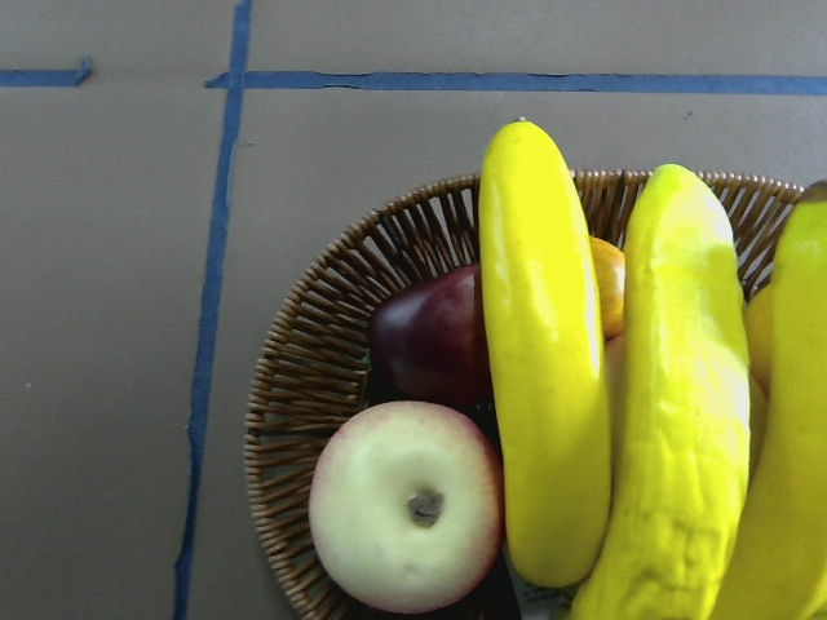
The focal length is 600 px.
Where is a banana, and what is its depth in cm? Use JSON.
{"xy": [540, 304], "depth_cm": 19.6}
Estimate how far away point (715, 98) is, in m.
0.31
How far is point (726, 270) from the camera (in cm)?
19.7
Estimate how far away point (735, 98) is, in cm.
31.0
